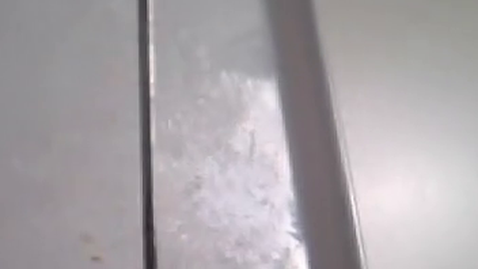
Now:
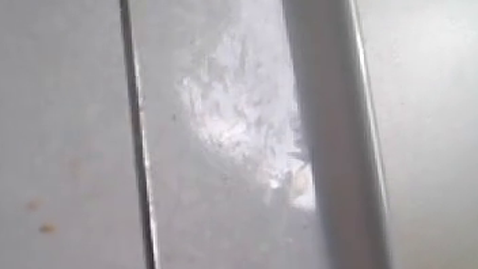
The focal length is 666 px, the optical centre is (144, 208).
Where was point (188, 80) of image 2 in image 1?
[210, 158]
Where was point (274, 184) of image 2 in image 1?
[275, 255]
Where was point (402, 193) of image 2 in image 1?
out of view
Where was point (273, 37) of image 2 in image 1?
[275, 136]
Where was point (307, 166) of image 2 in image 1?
[301, 246]
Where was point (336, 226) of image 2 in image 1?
out of view
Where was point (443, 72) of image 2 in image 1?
[408, 188]
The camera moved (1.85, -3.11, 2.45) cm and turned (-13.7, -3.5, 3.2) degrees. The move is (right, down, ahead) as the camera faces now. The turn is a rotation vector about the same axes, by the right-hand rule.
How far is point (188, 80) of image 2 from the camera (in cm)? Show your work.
Match in image 1: (210, 158)
Lens distortion: small
Without the rotation = (210, 158) rotated by (13.7, 3.5, -3.2) degrees = (248, -14)
Shift in y = -14 - 80 = -94 px
Pixels from centre = -14 - 208 = -222 px
Depth = (focal length * move down - pixels from centre * move ahead) / shift = (666 * (-3.11) - (-222) * 2.45) / (-94) = (-2071.26 - (-543.9)) / (-94) = -1527.36 / (-94) = 16.2 cm
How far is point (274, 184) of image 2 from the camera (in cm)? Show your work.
Match in image 1: (275, 255)
Lens distortion: small
Without the rotation = (275, 255) rotated by (13.7, 3.5, -3.2) degrees = (318, 85)
Shift in y = 85 - 184 = -99 px
Pixels from centre = 85 - 208 = -123 px
Depth = (focal length * move down - pixels from centre * move ahead) / shift = (666 * (-3.11) - (-123) * 2.45) / (-99) = (-2071.26 - (-301.35)) / (-99) = -1769.91 / (-99) = 17.9 cm
